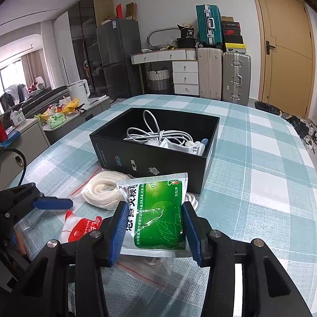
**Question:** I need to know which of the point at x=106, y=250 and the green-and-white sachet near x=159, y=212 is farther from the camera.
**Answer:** The green-and-white sachet near x=159, y=212, by depth.

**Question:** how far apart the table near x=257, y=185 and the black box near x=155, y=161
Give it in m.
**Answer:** I'd say 0.167 m.

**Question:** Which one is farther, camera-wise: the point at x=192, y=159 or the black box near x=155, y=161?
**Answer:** The black box near x=155, y=161, I'd say.

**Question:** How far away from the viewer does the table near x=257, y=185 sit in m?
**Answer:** 0.197 m.

